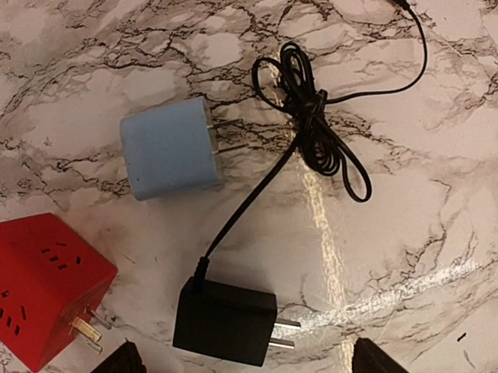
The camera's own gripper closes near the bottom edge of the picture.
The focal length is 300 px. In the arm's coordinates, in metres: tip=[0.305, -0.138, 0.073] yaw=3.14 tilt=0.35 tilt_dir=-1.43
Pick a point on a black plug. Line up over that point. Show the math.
Black plug: pixel (225, 322)
Going straight down, the gripper lands at: (252, 305)
Offset right in the picture ≈ -0.013 m
Offset up in the picture ≈ -0.009 m
Picture right, in the arm's axes = (cos(yaw), sin(yaw)) = (cos(3.14), sin(3.14)) = (-1.000, 0.002)
Picture up, in the arm's axes = (-sin(yaw), cos(yaw)) = (-0.002, -1.000)
Move = offset right × picture right + offset up × picture up = -0.013 × (-1.000, 0.002) + (-0.009) × (-0.002, -1.000) = (0.013, 0.009) m
Goal = tip + move = (0.305, -0.138) + (0.013, 0.009) = (0.318, -0.129) m
Length of the move = √(0.013² + 0.009²) = 0.016 m
Already lined up (within 0.02 m)? 0.016 < 0.02, so yes
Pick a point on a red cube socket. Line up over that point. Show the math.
Red cube socket: pixel (40, 277)
Going straight down, the gripper lands at: (252, 305)
Offset right in the picture ≈ -0.094 m
Offset up in the picture ≈ 0.020 m
Picture right, in the arm's axes = (cos(yaw), sin(yaw)) = (cos(3.14), sin(3.14)) = (-1.000, 0.002)
Picture up, in the arm's axes = (-sin(yaw), cos(yaw)) = (-0.002, -1.000)
Move = offset right × picture right + offset up × picture up = -0.094 × (-1.000, 0.002) + 0.020 × (-0.002, -1.000) = (0.094, -0.020) m
Goal = tip + move = (0.305, -0.138) + (0.094, -0.020) = (0.399, -0.158) m
Length of the move = √(0.094² + (-0.020)²) = 0.096 m
Already lined up (within 0.02 m)? 0.096 ≥ 0.02, so no
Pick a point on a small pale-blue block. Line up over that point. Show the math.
Small pale-blue block: pixel (166, 139)
Going straight down, the gripper lands at: (252, 305)
Offset right in the picture ≈ -0.037 m
Offset up in the picture ≈ 0.079 m
Picture right, in the arm's axes = (cos(yaw), sin(yaw)) = (cos(3.14), sin(3.14)) = (-1.000, 0.002)
Picture up, in the arm's axes = (-sin(yaw), cos(yaw)) = (-0.002, -1.000)
Move = offset right × picture right + offset up × picture up = -0.037 × (-1.000, 0.002) + 0.079 × (-0.002, -1.000) = (0.037, -0.079) m
Goal = tip + move = (0.305, -0.138) + (0.037, -0.079) = (0.342, -0.217) m
Length of the move = √(0.037² + (-0.079)²) = 0.087 m
Already lined up (within 0.02 m)? 0.087 ≥ 0.02, so no
